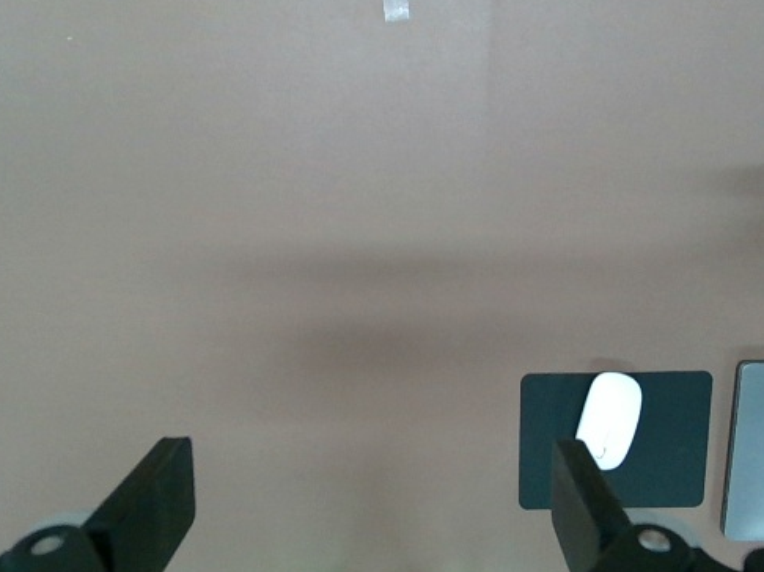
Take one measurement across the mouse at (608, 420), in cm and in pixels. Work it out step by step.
True size ≈ 6.0 cm
Edge pixels: (582, 411), (635, 429)
Size in the image = √((635 − 582)² + (429 − 411)²) = 56 px
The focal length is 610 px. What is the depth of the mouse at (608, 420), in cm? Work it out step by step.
Depth = focal length × true size ÷ size in the image = 610 × 6.0 ÷ 56 = 65.4 cm
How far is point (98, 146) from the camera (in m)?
0.618
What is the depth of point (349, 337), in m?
0.653
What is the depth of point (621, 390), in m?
0.646
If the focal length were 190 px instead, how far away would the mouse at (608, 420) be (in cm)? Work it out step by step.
Depth = focal length × true size ÷ size in the image = 190 × 6.0 ÷ 56 = 20.4 cm
